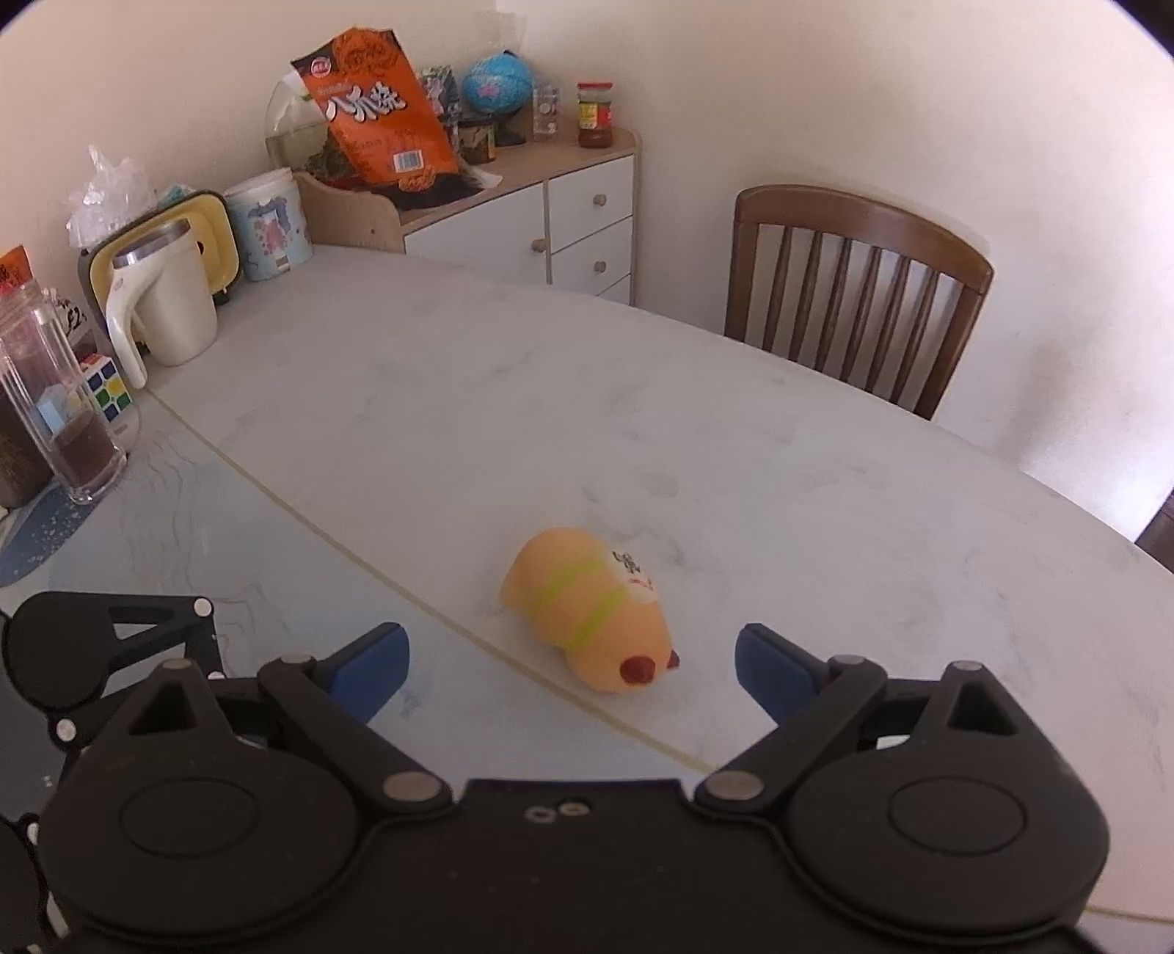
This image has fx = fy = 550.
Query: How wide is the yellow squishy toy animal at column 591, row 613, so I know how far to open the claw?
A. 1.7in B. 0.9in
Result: A
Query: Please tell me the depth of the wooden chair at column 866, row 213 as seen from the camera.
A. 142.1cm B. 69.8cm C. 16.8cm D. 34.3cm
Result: B
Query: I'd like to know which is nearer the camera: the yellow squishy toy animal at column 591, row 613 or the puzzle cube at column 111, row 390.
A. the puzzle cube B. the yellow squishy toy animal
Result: B
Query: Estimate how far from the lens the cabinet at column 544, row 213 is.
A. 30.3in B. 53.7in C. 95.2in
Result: A
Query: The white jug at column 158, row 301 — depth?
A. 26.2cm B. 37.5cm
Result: B
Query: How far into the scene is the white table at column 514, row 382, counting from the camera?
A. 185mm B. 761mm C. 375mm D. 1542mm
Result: C
